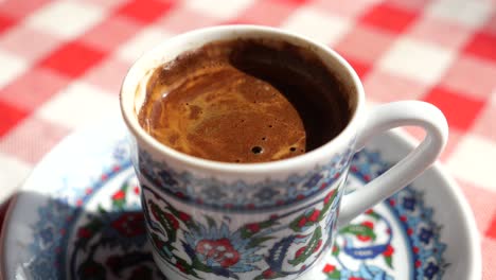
Check whether the distance from the camera to the cup rim exceeds 0.49 m. Answer: Nope
Along the viewing direction, how far away is the cup handle? Answer: 0.236 m
From the camera, how far is the surface at [65, 107]? Answer: 0.312 m
Could you tell me how far apart the cup rim at [243, 167] and the cup handle at [405, 164] really are? Answer: 0.055 m
Looking from the camera, how much further away is the surface at [92, 76] than the surface at [55, 194]? Answer: 0.073 m
Along the viewing direction, how far away is the surface at [51, 221]? Answer: 0.249 m
what is distance between the surface at [51, 221] and the surface at [55, 194] Answer: 0.009 m
